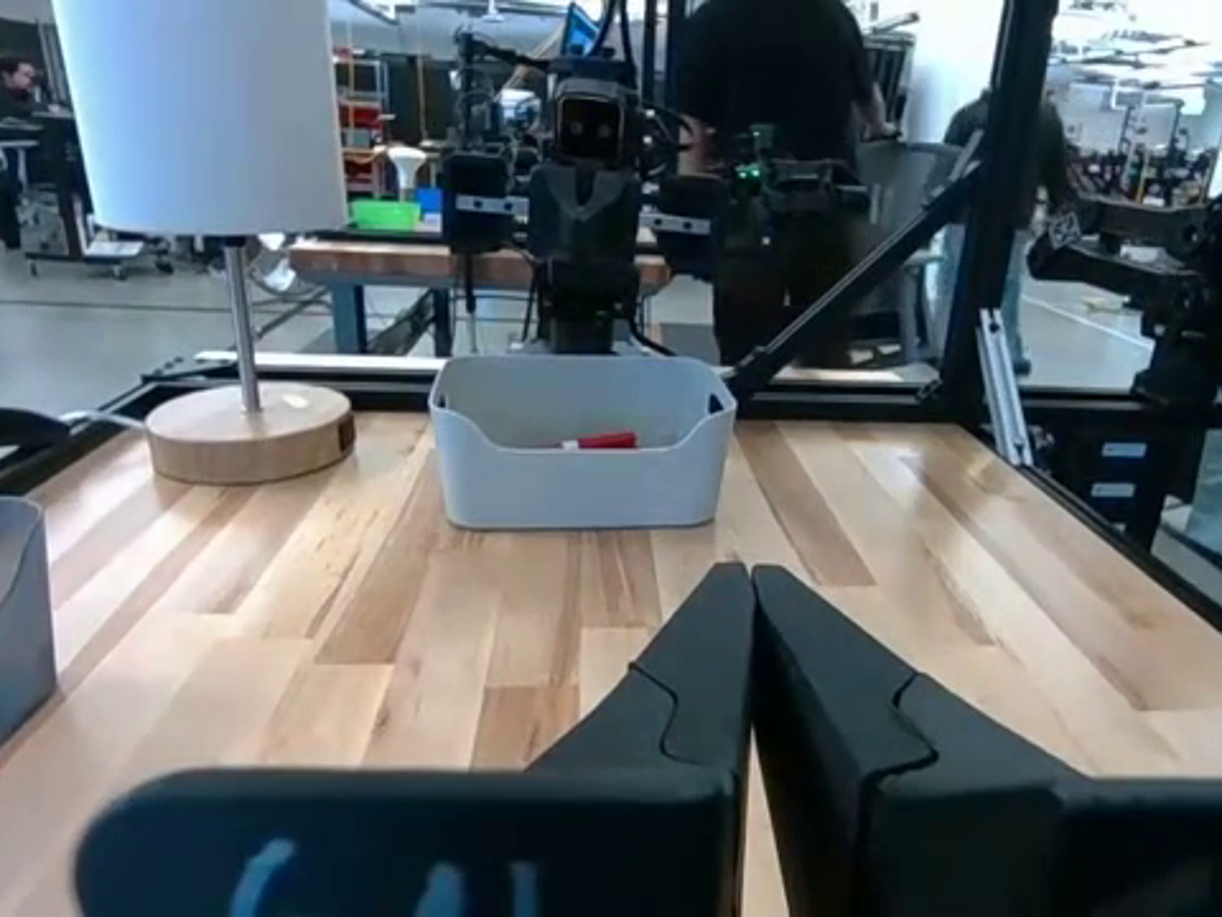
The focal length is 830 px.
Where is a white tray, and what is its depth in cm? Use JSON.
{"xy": [518, 406], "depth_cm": 63.8}
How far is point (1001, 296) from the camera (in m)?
0.76
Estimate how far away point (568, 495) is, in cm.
52.5
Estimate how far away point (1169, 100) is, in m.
3.62
